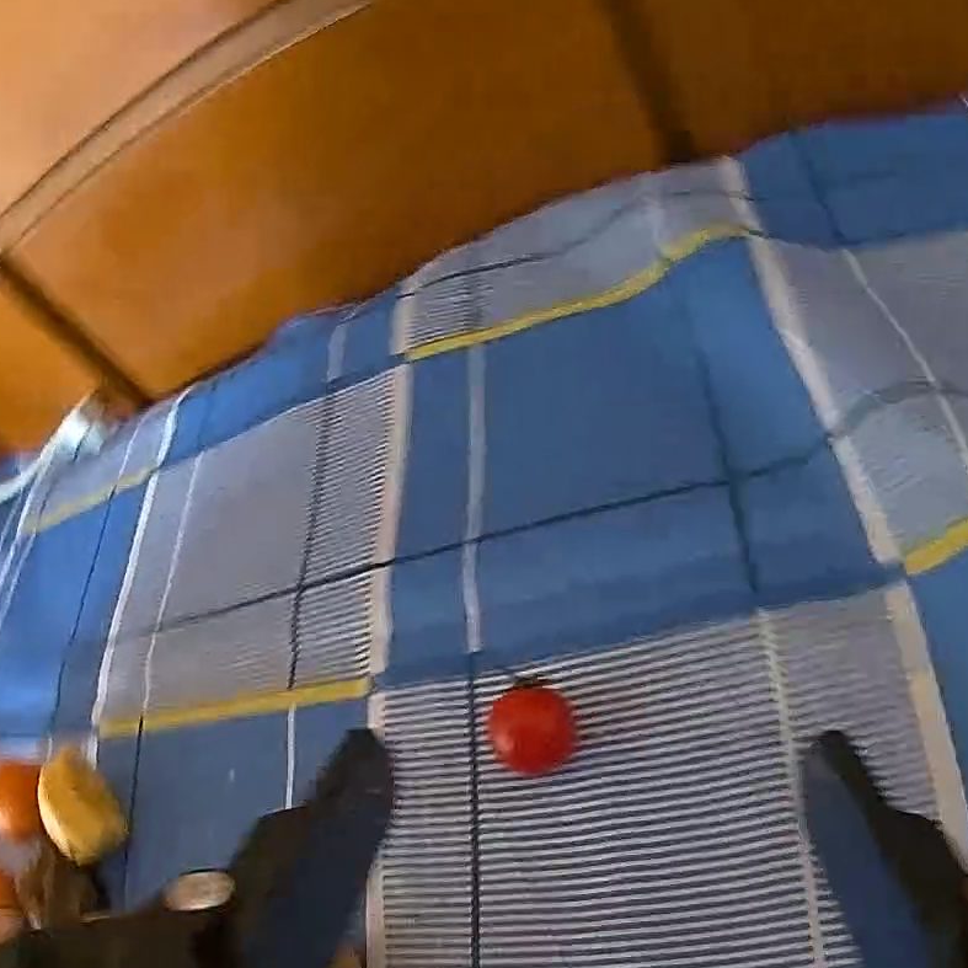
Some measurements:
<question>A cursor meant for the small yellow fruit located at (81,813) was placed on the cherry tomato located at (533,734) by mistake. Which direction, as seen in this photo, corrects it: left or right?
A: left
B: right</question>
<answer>A</answer>
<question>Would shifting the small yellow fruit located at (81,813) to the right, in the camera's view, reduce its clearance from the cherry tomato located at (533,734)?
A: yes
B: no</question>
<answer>A</answer>
